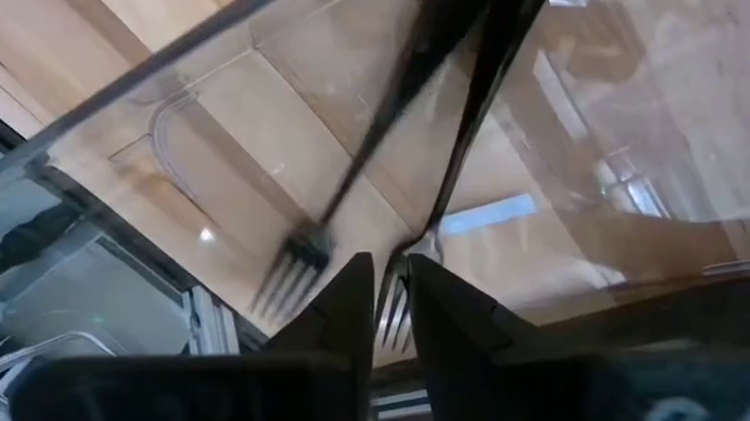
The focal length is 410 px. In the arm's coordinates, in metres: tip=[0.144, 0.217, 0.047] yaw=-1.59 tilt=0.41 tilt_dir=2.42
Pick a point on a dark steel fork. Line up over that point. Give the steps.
Dark steel fork: pixel (458, 150)
Going straight down, the gripper lands at: (425, 160)
Offset right in the image ≈ 0.011 m
Offset up in the image ≈ 0.005 m
Image right, in the arm's axes = (cos(yaw), sin(yaw)) = (cos(-1.59), sin(-1.59)) = (-0.019, -1.000)
Image up, in the arm's axes = (-sin(yaw), cos(yaw)) = (1.000, -0.019)
Move = offset right × image right + offset up × image up = 0.011 × (-0.019, -1.000) + 0.005 × (1.000, -0.019) = (0.005, -0.011) m
Goal = tip + move = (0.144, 0.217) + (0.005, -0.011) = (0.149, 0.206) m
Distance to move = √(0.005² + (-0.011)²) = 0.012 m
Lined up before the move (within 0.02 m)? 0.012 < 0.02, so yes
